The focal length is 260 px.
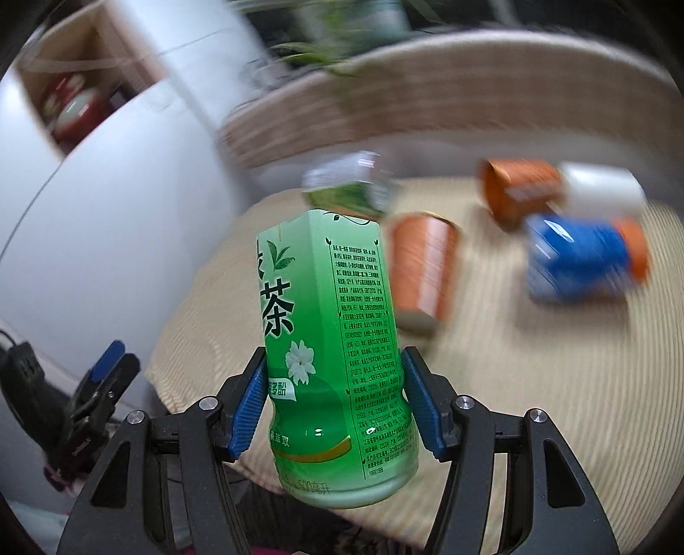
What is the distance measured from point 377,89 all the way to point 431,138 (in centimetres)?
11.0

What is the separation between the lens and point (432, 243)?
200 mm

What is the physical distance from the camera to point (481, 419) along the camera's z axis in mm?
64

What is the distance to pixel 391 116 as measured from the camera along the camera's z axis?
1.092 ft

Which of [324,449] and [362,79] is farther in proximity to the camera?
[362,79]

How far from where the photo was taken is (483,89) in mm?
230

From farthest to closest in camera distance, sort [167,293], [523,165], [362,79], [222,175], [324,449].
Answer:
[222,175], [167,293], [362,79], [523,165], [324,449]

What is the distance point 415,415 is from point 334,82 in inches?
16.59

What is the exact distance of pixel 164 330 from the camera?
16.50 inches

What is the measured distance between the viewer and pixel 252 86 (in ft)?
1.773

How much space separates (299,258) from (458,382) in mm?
166

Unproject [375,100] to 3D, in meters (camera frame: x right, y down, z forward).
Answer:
(0.057, -0.272, 0.320)

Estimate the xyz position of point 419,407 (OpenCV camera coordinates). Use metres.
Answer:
(0.031, 0.046, 0.087)

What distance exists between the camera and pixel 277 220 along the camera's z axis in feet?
1.510

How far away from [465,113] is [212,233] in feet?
1.849

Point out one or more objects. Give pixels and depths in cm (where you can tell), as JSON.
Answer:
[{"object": "green tea bottle", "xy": [334, 342], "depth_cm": 9.0}, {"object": "blue can", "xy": [577, 261]}, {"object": "white cup", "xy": [603, 190]}]

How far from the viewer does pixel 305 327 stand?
9.4 cm

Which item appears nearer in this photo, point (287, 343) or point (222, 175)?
point (287, 343)
